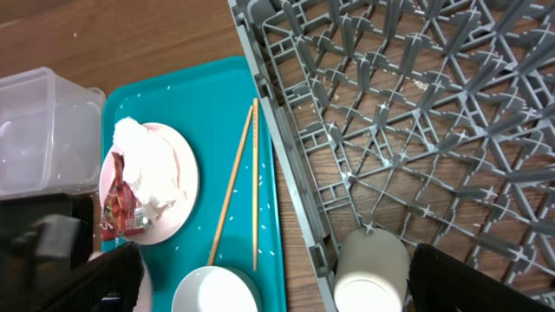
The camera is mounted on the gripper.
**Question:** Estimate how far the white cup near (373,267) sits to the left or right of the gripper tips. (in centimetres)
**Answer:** right by 8.6

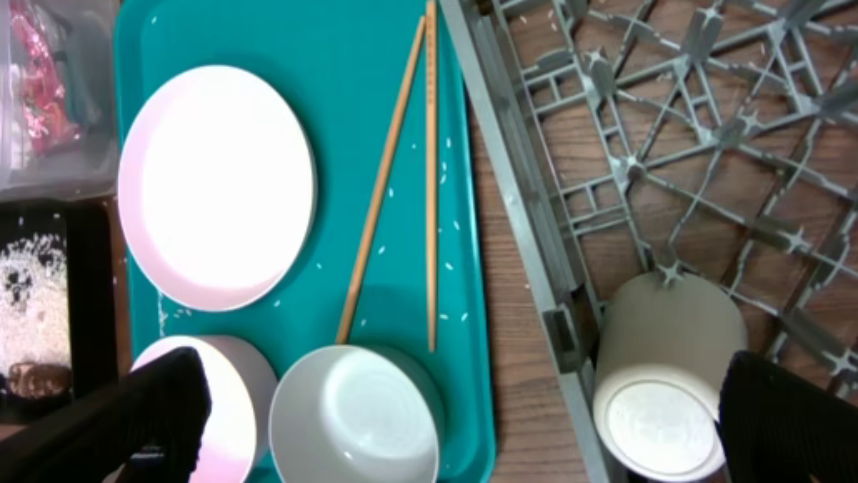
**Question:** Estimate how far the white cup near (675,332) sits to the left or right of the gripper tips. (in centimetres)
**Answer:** right by 9.6

